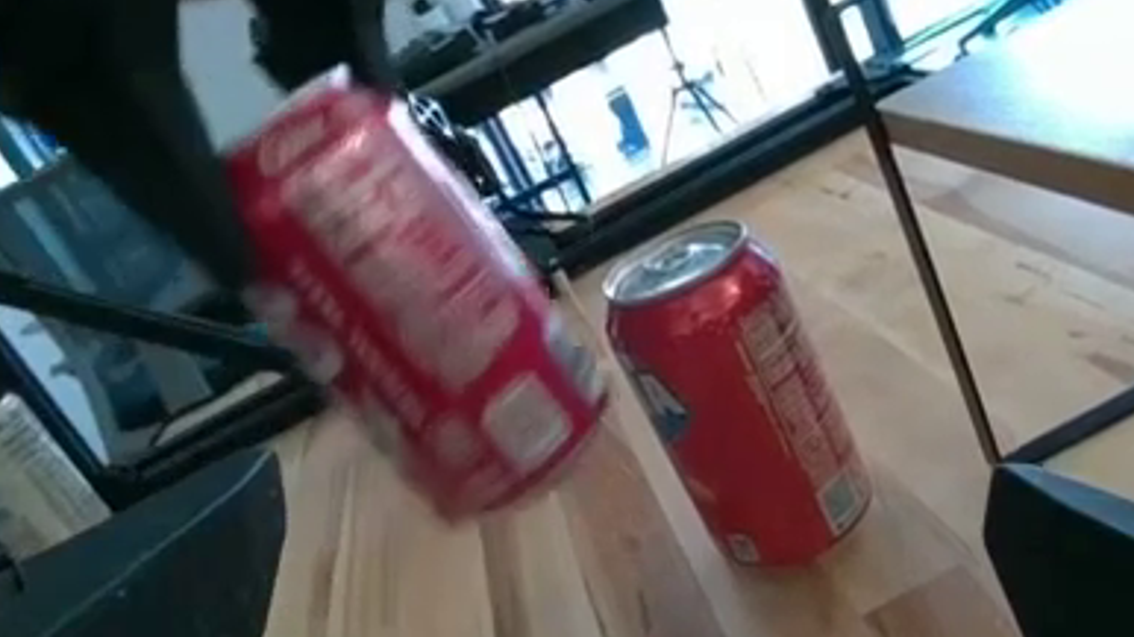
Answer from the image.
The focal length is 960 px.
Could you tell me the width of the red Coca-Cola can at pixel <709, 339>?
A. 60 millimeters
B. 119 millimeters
A
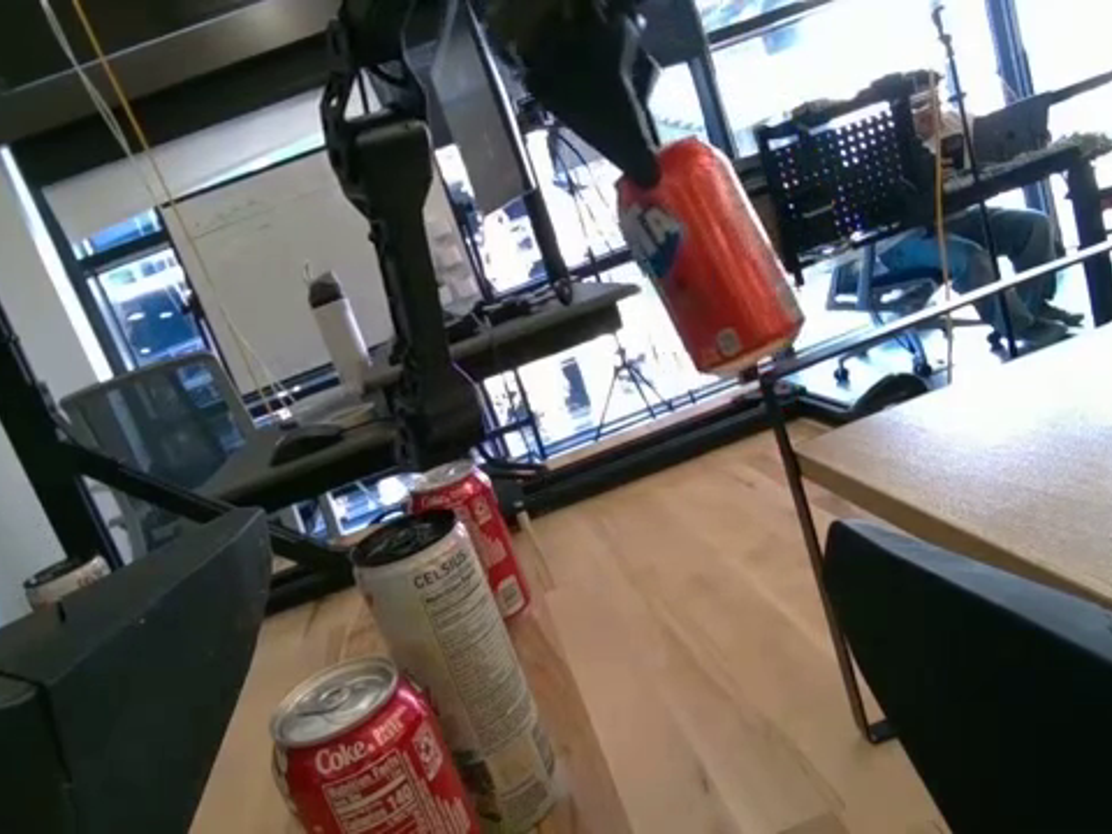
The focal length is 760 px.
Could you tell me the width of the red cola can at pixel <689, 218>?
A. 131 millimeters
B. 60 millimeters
B
